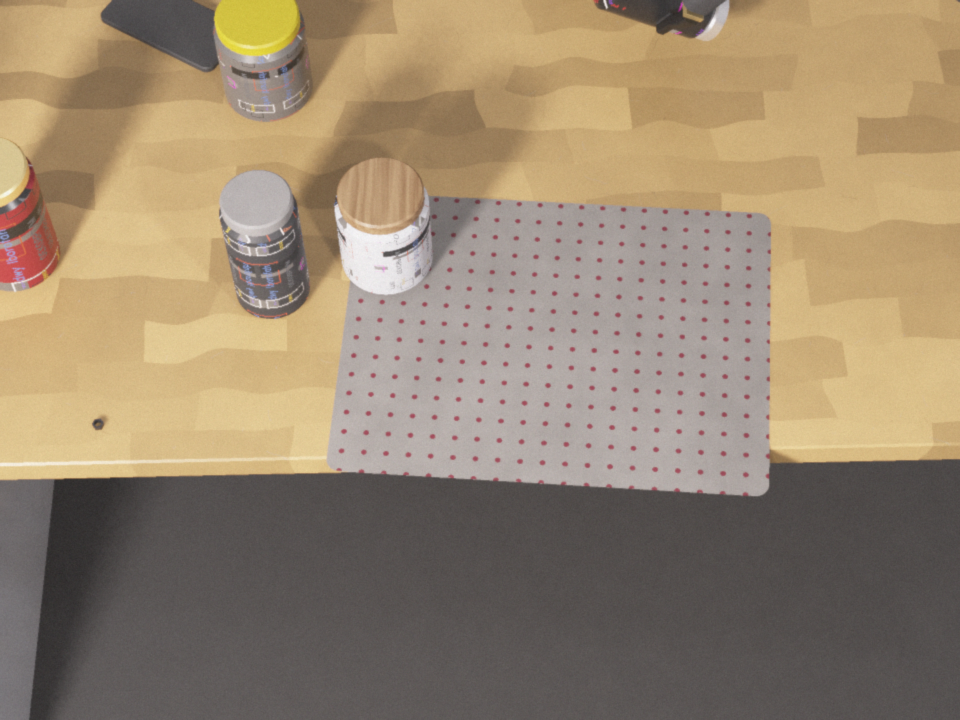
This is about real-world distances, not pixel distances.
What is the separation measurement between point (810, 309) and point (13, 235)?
74.5 centimetres

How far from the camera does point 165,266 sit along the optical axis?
6.557 ft

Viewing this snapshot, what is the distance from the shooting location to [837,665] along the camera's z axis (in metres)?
2.746

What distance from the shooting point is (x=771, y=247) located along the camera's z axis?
6.546ft

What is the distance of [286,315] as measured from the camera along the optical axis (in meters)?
1.958

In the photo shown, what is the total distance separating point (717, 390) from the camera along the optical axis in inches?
75.34

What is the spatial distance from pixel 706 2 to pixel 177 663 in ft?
4.119

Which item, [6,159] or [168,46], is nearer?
[6,159]

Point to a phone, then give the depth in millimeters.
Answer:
[168,28], 2142 millimeters

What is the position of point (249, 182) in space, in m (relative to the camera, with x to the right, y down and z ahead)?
(-0.207, -0.159, 1.861)

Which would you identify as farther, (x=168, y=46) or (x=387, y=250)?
(x=168, y=46)

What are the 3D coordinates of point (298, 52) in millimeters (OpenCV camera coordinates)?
(-177, -299, 2022)

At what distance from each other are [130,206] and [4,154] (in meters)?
0.178

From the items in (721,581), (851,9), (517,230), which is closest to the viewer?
(517,230)

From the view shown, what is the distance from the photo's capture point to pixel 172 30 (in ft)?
7.024

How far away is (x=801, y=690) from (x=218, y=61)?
3.869 ft

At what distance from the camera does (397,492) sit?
2.893 m

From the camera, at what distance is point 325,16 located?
2.157 meters
